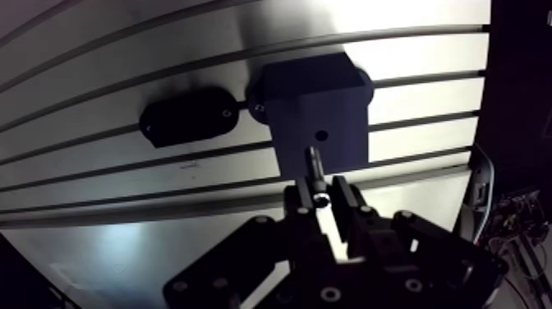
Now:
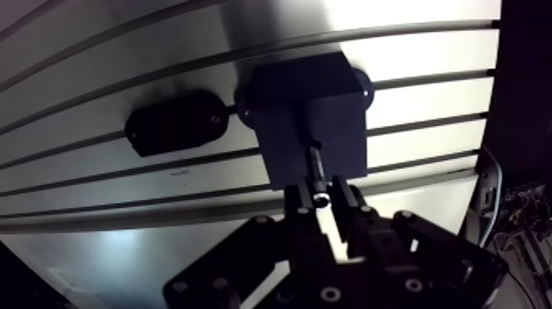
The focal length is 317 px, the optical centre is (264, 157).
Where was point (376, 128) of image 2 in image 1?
[376, 125]
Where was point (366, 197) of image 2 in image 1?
[366, 193]
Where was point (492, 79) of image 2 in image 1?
[483, 79]
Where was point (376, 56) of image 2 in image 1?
[376, 57]
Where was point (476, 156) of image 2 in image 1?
[468, 153]
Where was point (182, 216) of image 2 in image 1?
[189, 209]
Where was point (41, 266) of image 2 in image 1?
[43, 262]
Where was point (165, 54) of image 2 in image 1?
[182, 51]
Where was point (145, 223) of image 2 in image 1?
[153, 216]
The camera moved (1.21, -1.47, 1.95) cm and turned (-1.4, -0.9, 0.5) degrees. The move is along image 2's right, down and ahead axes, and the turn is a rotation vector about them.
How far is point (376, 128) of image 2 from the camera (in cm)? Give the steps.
Same point in image 1: (376, 125)
Lens distortion: too large to triangulate
Estimated depth ≈ 29.4 cm
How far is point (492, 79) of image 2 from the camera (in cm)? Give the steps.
Same point in image 1: (483, 79)
Lens distortion: too large to triangulate
Estimated depth ≈ 24.4 cm
